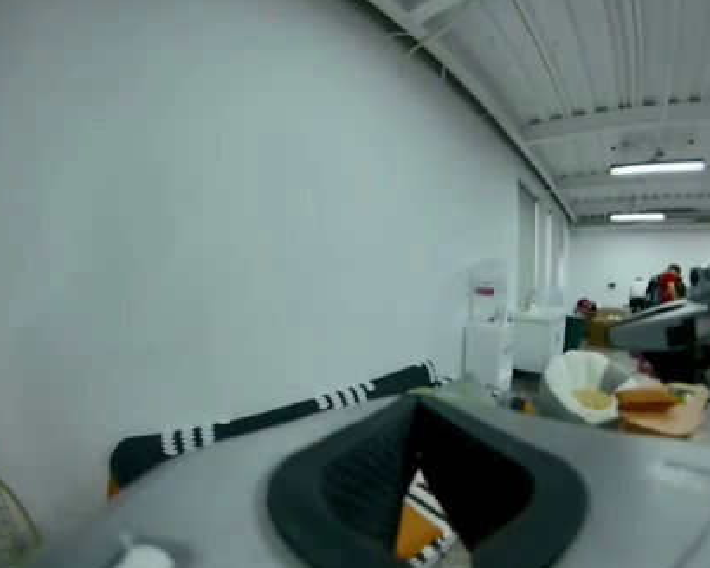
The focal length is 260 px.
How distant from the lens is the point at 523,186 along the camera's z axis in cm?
315.4

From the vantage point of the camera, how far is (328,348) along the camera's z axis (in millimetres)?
1349

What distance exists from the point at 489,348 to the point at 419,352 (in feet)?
2.115

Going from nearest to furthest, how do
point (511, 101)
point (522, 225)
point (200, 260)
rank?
point (200, 260) < point (511, 101) < point (522, 225)

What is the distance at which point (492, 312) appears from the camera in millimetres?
1946

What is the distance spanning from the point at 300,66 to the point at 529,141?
2751 millimetres

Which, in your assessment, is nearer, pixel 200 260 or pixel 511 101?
pixel 200 260

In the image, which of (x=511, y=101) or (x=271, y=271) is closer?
(x=271, y=271)

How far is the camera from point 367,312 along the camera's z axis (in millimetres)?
1496

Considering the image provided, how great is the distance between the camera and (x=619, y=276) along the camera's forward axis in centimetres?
455.7

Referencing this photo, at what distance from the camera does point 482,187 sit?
2250mm

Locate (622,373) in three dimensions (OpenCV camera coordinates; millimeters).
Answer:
(2547, 939, 1680)

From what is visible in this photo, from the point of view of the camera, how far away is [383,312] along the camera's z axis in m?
1.566

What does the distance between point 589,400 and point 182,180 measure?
320.7 cm

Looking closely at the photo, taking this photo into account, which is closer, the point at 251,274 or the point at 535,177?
the point at 251,274

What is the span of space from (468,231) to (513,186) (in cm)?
138.1

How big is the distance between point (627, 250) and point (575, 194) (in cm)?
232.2

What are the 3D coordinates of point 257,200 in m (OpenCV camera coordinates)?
(-0.423, -0.351, 1.079)

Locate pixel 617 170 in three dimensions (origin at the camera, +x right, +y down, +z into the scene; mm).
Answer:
(3410, -1515, 2209)

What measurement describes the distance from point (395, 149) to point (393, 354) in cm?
131.7

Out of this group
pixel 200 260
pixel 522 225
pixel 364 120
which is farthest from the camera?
pixel 522 225

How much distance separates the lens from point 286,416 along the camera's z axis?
1161mm

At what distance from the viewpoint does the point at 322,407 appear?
4.178 feet
